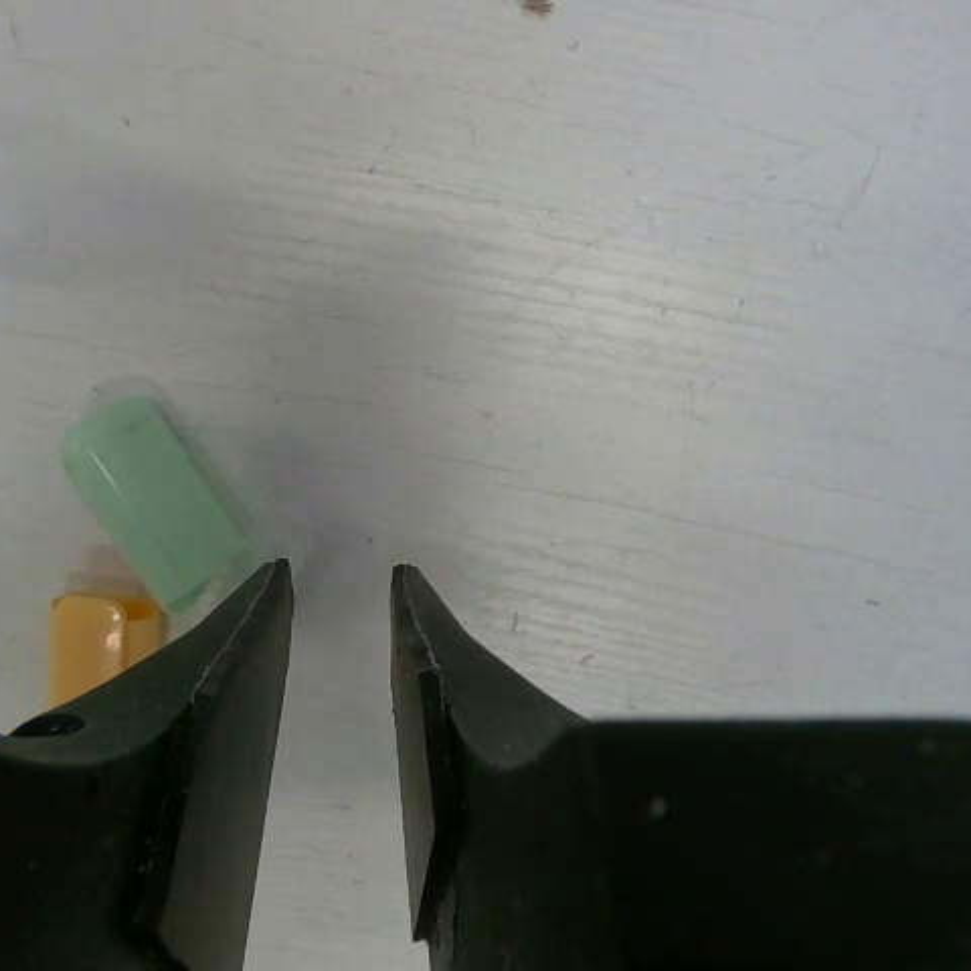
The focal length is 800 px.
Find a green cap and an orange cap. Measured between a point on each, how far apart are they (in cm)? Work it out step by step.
Green cap: pixel (156, 502), depth ≈ 16.2 cm
Orange cap: pixel (102, 638), depth ≈ 16.7 cm
Difference in the image plane ≈ 3.1 cm
Depth difference = 16.7 − 16.2 = 0.5 cm
Straight-line distance = √(difference in the image plane² + depth difference²) = √(3.1² + 0.5²) = 3.1 cm
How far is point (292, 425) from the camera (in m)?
0.173
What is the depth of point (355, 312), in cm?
16.7
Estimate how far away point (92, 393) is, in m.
0.172
